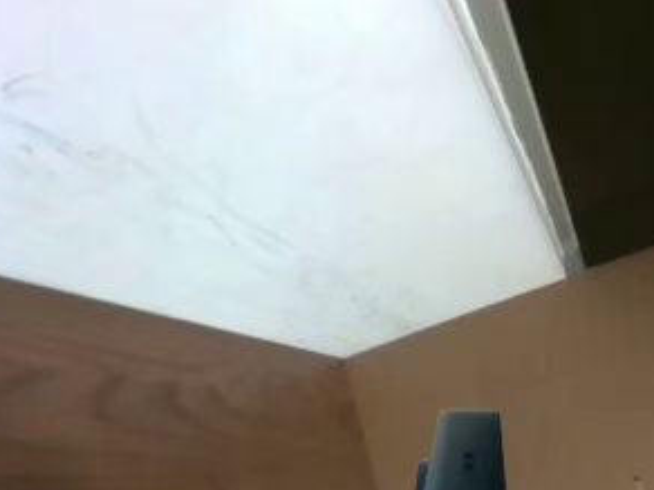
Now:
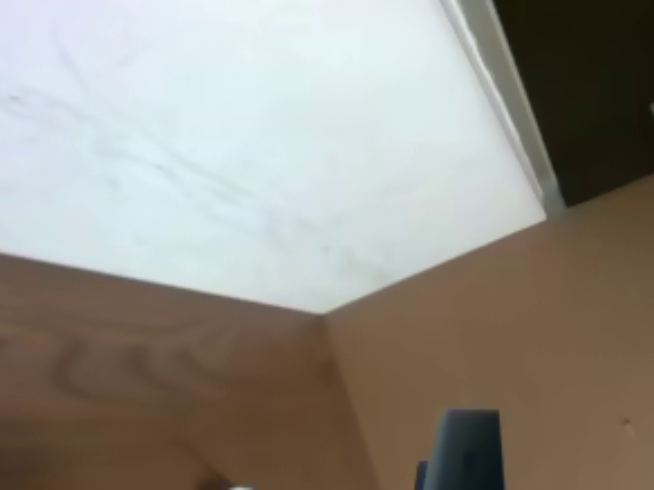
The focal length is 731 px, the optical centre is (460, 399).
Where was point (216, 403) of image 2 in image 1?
[239, 440]
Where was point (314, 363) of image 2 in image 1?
[334, 405]
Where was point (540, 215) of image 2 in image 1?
[560, 274]
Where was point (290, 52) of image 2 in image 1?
[343, 121]
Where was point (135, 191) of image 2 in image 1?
[185, 238]
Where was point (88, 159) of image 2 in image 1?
[147, 208]
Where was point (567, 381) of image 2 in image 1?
[580, 436]
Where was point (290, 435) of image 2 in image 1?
[307, 474]
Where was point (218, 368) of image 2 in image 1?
[243, 406]
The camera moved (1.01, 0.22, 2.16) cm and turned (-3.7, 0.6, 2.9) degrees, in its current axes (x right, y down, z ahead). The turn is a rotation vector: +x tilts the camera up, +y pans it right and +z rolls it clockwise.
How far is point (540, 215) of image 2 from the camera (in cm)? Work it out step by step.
Same point in image 1: (560, 274)
Lens distortion: small
Corrected for the turn = (560, 274) rotated by (3.7, -0.6, -2.9) degrees = (546, 220)
Shift in x = 546 - 540 = 6 px, too small to triangulate
Estimated depth ≈ 95.7 cm
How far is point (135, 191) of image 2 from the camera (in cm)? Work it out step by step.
Same point in image 1: (185, 238)
Lens distortion: small
Corrected for the turn = (185, 238) rotated by (3.7, -0.6, -2.9) degrees = (163, 202)
Shift in x = 163 - 135 = 28 px
Pixels from centre = 163 - 460 = -297 px
Depth = (focal length × move right - pixels from centre × move ahead) / shift = (731 × 1.01 - (-297) × 2.16) / 28 = (738.31 - (-641.52)) / 28 = 1379.83 / 28 = 49.3 cm
